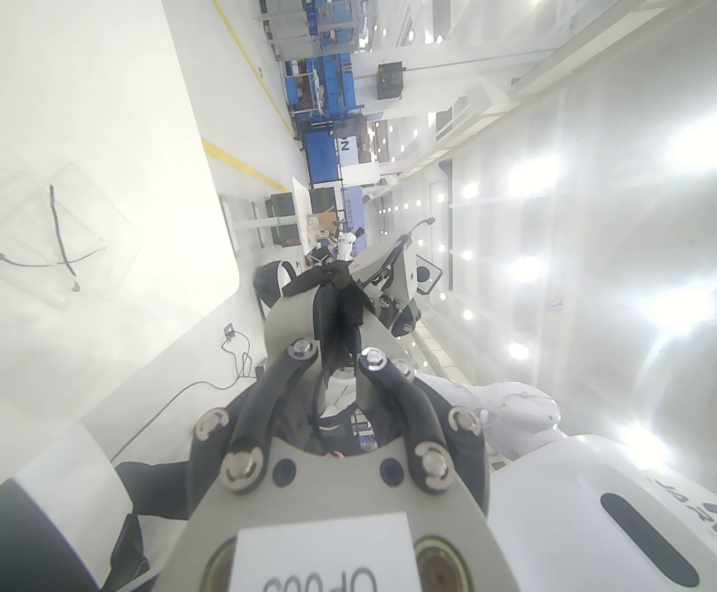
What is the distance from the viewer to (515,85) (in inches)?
161.98

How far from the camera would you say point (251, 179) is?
2630mm

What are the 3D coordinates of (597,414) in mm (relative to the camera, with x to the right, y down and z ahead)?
(3483, 1656, 3438)

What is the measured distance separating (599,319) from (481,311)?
186.4cm

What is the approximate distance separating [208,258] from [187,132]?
23.6cm

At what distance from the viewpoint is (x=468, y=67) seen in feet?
14.01

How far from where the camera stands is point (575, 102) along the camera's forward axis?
3.51 metres

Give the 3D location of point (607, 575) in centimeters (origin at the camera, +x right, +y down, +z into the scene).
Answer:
(23.6, 25.2, 22.4)

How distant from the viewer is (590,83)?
10.978 feet

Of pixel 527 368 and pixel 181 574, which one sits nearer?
pixel 181 574

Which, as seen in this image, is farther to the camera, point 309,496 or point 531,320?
point 531,320

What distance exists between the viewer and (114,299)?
28.7 centimetres

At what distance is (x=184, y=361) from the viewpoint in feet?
4.31

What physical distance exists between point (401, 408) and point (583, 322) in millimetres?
4838

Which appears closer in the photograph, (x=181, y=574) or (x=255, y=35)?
(x=181, y=574)

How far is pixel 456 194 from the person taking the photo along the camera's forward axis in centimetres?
562.6

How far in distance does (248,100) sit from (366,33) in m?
3.38
